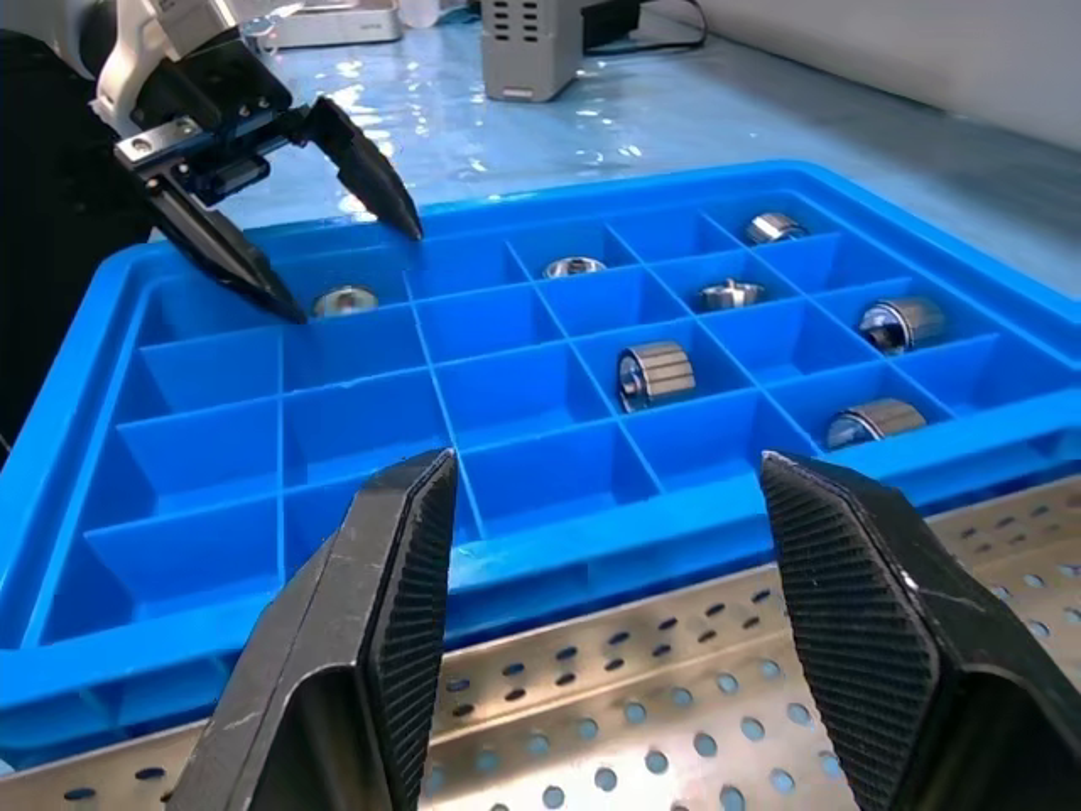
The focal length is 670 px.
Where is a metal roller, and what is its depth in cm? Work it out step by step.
Position in the image: (654, 372)
Edge pixels: (617, 383), (689, 365)
Span in the image = √((689 − 617)² + (383 − 365)²) = 74 px
Real span ≈ 3.0 cm
Depth = focal length × real span ÷ span in the image = 670 × 3.0 ÷ 74 = 27.2 cm
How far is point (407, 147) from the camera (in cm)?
57.0
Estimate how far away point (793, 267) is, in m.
0.325
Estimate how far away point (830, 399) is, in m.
0.244
